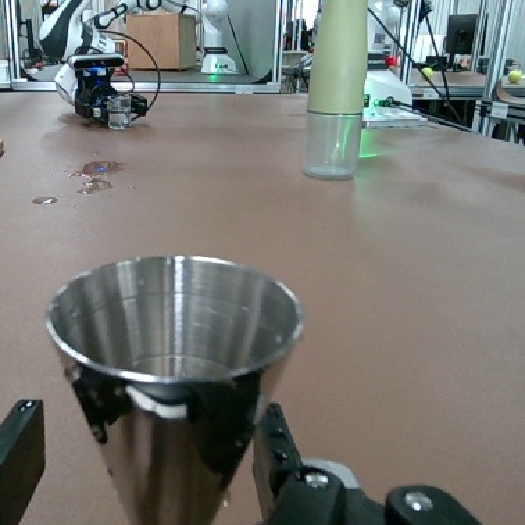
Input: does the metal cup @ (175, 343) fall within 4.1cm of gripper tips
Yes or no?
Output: no
